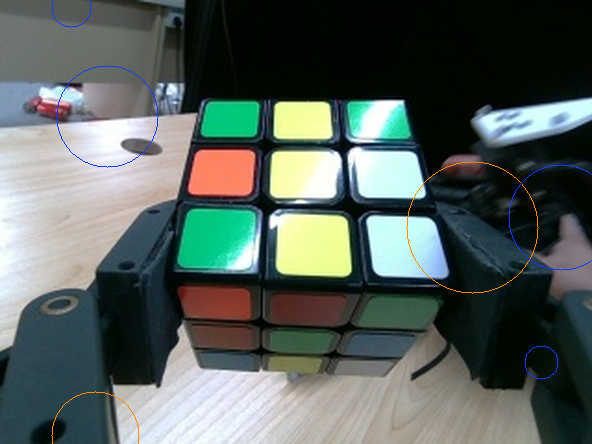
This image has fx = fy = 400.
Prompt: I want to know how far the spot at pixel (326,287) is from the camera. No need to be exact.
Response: 8 cm.

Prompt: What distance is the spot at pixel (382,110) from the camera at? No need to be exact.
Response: 12 cm.

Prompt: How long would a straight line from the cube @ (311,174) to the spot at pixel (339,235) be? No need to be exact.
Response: 2 cm.

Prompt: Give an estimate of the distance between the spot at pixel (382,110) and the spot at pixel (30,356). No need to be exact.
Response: 10 cm.

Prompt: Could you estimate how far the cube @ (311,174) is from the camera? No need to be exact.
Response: 10 cm.

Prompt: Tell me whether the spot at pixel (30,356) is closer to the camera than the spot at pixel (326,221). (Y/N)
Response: Y.

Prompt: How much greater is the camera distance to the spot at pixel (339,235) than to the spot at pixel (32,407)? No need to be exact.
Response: 4 cm.

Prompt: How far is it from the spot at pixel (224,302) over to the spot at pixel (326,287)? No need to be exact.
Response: 2 cm.

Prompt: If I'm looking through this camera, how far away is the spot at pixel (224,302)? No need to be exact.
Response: 9 cm.

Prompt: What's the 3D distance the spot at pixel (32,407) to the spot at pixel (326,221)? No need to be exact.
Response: 6 cm.

